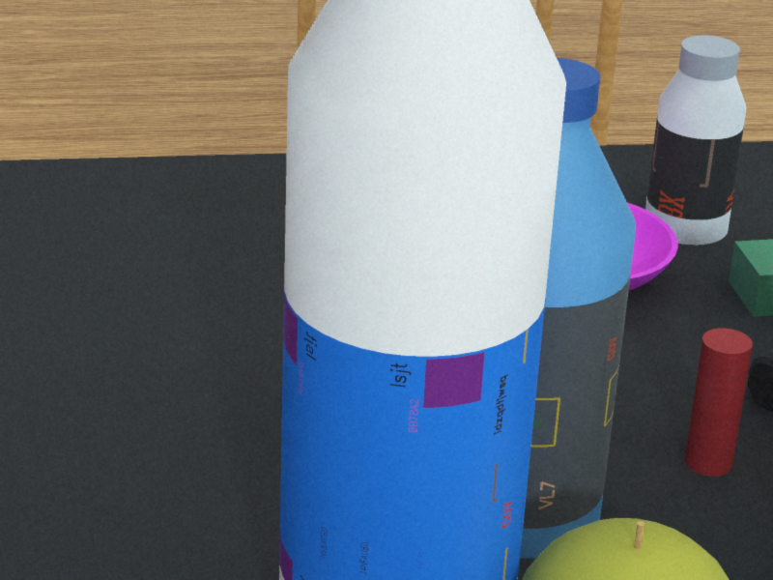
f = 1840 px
(1) What is the depth value of the cylinder at pixel <718, 401> (mm)? No need to be exact. Reply in plain English.
Solution: Estimated at 781 millimeters.
(2) Quick check: how far is the bottle at pixel <698, 142> from the cylinder at pixel <718, 401> (mm)? No need to be exact. Reply in plain English.
Solution: Around 216 millimeters.
(3) Work out how far the bottle at pixel <698, 142> is from the camera's viewpoint. Answer in mm. No need to be exact. Reply in plain English.
Solution: Roughly 957 millimeters from the viewpoint.
